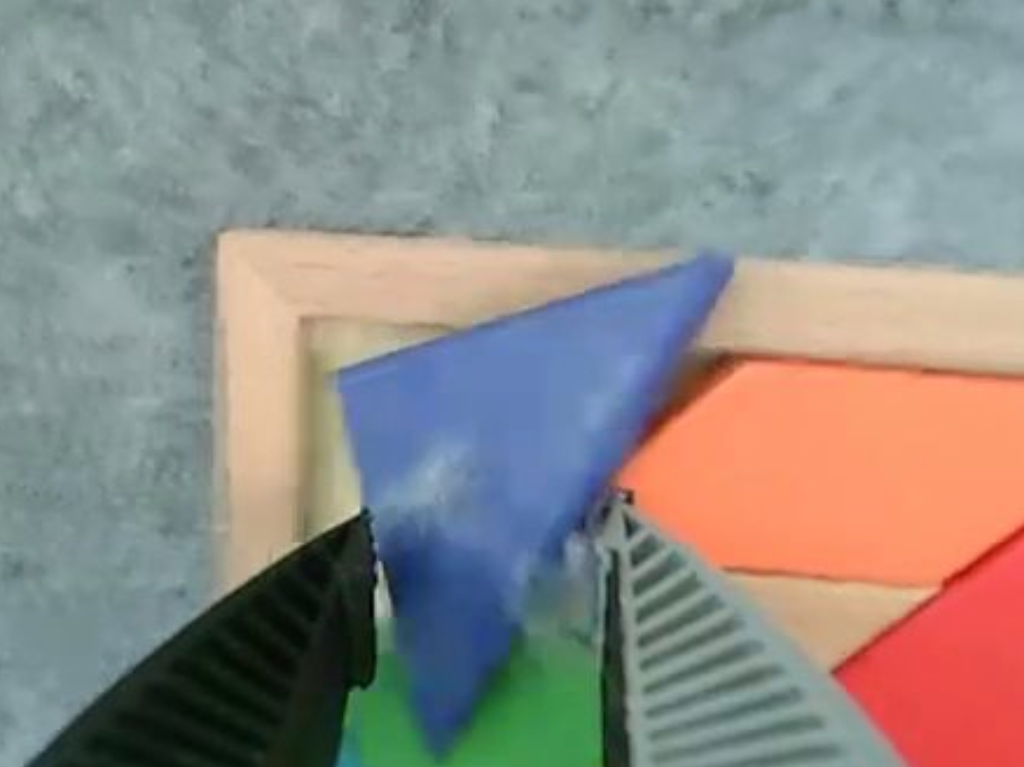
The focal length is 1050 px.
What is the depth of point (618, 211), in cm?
12.6
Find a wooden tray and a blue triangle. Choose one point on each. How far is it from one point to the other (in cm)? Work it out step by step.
Wooden tray: at (253, 396), depth ≈ 12.9 cm
Blue triangle: at (494, 429), depth ≈ 12.1 cm
Gap across the image ≈ 2.9 cm
Depth gap = 12.9 - 12.1 = 0.8 cm
Total distance = √(gap across the image² + depth gap²) = √(2.9² + 0.8²) = 3.0 cm
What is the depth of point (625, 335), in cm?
11.3
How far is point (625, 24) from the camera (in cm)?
12.1
